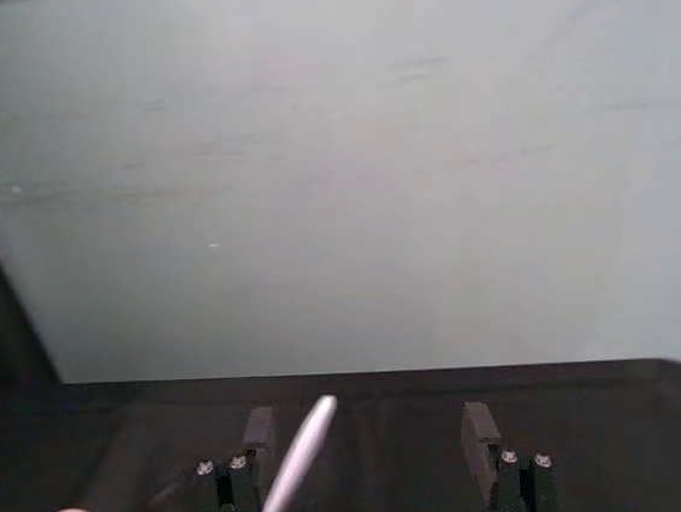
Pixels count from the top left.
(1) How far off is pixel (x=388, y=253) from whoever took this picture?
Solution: 79.1 centimeters.
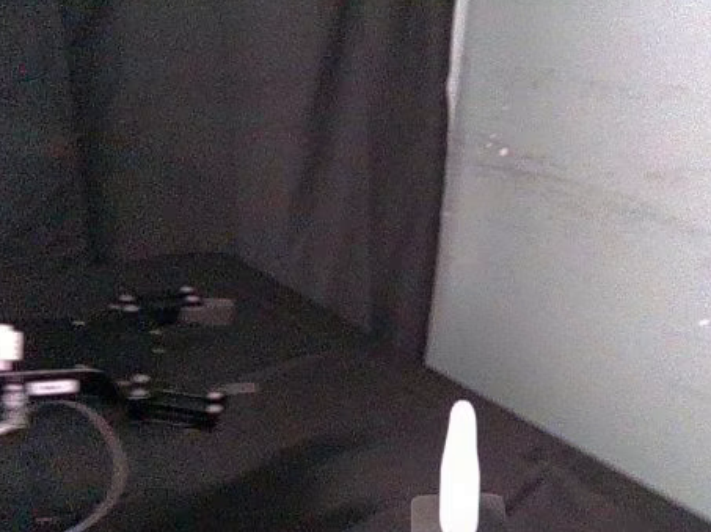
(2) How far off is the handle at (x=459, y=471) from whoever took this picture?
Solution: 14.3 centimeters.
